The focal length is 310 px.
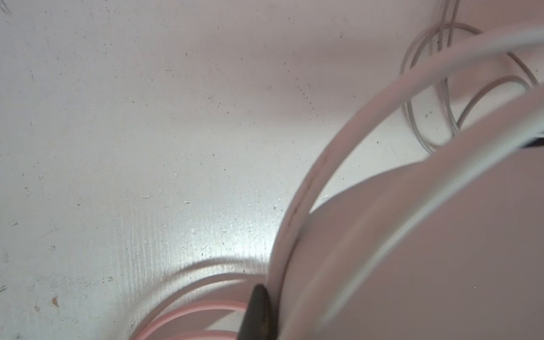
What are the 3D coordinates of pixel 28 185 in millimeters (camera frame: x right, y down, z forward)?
(-166, 8, 213)

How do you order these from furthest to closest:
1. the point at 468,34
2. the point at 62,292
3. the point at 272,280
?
the point at 468,34 > the point at 62,292 > the point at 272,280

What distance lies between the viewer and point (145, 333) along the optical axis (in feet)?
0.86

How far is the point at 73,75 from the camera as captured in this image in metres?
0.20

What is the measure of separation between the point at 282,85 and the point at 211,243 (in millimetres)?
133

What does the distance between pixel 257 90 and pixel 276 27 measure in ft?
0.15

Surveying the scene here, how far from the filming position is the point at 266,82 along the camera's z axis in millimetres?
232

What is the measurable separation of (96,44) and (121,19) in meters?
0.02

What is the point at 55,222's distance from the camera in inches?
8.85

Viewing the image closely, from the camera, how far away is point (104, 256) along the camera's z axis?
24.1 cm

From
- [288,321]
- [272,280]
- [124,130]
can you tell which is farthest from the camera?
[124,130]

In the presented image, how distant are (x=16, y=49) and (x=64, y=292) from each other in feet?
0.54

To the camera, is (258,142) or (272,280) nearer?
(272,280)

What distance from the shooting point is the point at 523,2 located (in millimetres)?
269

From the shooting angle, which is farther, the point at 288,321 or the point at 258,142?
the point at 258,142

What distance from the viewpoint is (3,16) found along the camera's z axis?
0.18 meters

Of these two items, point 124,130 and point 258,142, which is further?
point 258,142

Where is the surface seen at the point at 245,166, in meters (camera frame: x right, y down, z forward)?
(-0.021, -0.004, 0.248)

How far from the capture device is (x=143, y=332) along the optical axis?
262 millimetres

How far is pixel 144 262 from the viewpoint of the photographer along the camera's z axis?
9.88 inches

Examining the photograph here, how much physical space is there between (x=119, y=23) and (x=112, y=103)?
51mm

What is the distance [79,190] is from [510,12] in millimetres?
392

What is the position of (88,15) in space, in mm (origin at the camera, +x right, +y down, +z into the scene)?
(-120, -95, 190)
